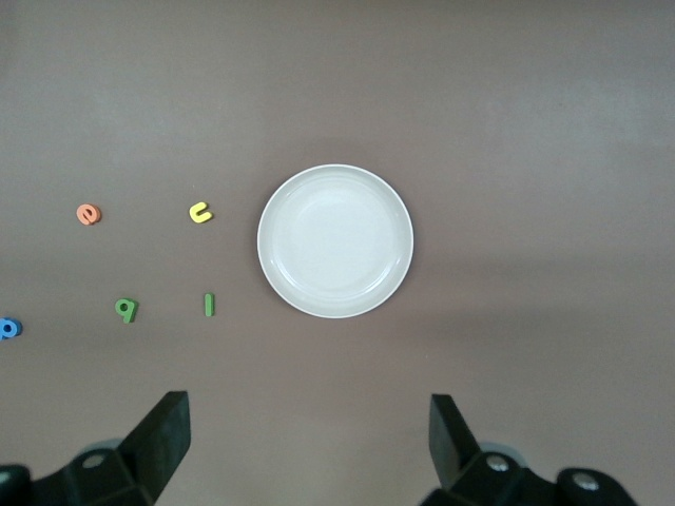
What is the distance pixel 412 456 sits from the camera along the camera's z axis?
607 mm

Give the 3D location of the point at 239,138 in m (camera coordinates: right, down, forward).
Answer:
(-0.127, -0.147, 0.517)

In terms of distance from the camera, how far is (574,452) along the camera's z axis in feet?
1.998

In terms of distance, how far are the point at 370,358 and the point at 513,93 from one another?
0.398m

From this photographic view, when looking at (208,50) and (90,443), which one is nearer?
(208,50)

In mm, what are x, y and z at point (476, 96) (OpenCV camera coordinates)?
(171, -199, 511)

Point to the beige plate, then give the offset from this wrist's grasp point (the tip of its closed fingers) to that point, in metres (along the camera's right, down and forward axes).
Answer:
(335,240), offset (0.005, -0.078, 0.374)

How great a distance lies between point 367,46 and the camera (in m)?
0.498

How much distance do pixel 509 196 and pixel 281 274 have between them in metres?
0.318

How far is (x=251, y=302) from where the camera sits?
55.8 cm

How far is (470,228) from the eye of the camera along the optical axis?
543 mm

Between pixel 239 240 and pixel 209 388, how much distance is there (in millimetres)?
221

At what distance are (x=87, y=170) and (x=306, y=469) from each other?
1.707ft

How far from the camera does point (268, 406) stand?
23.19 inches

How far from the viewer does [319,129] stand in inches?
20.33

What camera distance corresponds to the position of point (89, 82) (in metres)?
0.501

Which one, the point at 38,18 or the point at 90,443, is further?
the point at 90,443
